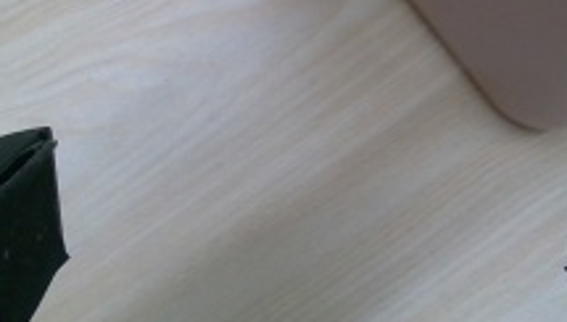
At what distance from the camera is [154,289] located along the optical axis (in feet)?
0.57

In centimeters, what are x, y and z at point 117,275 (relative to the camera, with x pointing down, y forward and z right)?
(3.5, 17.5, -5.1)

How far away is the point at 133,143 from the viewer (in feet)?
0.61

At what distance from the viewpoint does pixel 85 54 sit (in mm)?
192

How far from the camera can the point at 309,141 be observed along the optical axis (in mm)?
189

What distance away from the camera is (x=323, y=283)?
7.02 inches

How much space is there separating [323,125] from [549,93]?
69mm

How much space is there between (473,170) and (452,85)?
0.098 ft

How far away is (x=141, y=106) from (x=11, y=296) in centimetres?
11.8

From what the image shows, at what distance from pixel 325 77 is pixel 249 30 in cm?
3.2

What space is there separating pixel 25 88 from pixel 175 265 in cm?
7.8

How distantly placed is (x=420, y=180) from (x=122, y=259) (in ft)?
0.32

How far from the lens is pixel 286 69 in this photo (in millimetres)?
195

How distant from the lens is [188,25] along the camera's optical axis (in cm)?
19.7

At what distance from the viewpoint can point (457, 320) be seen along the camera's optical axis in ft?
0.58

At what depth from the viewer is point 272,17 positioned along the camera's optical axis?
20.0cm

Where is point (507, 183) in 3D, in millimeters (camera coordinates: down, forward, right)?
(7, 190, 73)

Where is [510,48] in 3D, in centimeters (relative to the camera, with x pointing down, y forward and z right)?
(-3.3, 16.8, 6.6)
